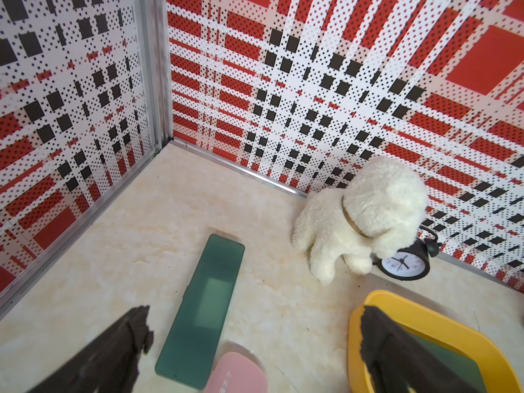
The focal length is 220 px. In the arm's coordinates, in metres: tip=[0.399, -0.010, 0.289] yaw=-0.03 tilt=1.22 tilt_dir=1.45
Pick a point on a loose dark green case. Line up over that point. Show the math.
Loose dark green case: pixel (203, 305)
Going straight down, the gripper lands at: (201, 378)
Error right in the picture ≈ -0.010 m
Error up in the picture ≈ 0.080 m
Picture right, in the arm's axes = (cos(yaw), sin(yaw)) = (cos(-0.03), sin(-0.03)) = (1.000, -0.030)
Picture up, in the arm's axes = (-sin(yaw), cos(yaw)) = (0.030, 1.000)
Move = error right × picture right + error up × picture up = -0.010 × (1.000, -0.030) + 0.080 × (0.030, 1.000) = (-0.008, 0.080) m
New position = tip + move = (0.399, -0.010) + (-0.008, 0.080) = (0.391, 0.070) m
Distance to move = √((-0.008)² + 0.080²) = 0.080 m
Lined up before the move (within 0.02 m)? 0.080 ≥ 0.02, so no
